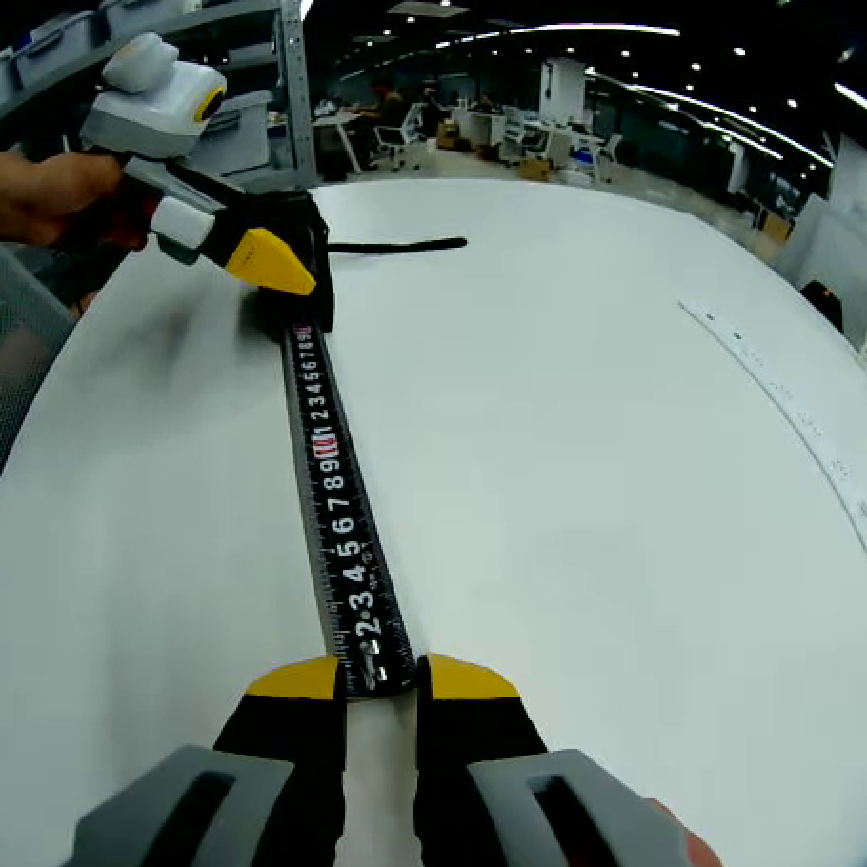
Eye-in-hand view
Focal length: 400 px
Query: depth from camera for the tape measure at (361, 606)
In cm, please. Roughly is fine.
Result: 12 cm
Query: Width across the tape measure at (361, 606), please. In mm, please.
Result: 24 mm
